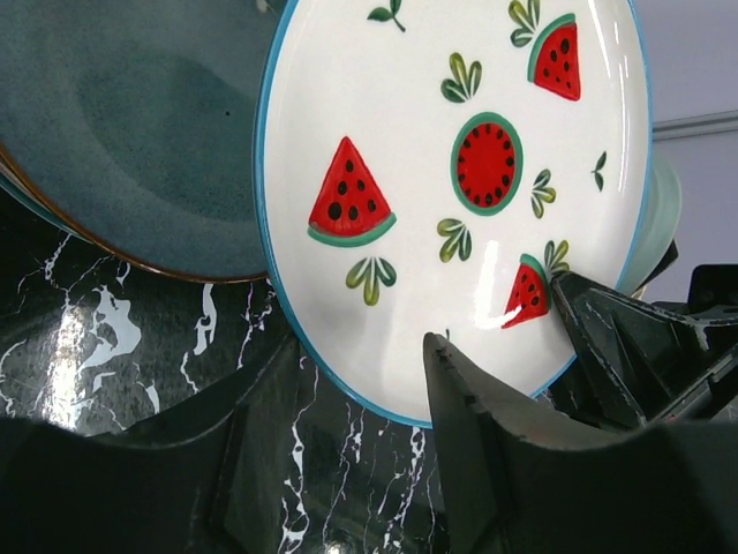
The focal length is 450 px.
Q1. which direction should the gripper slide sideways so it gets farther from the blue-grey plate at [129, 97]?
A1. right

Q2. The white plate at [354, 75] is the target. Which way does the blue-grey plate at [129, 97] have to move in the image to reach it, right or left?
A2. right

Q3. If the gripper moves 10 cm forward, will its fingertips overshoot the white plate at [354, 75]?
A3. yes

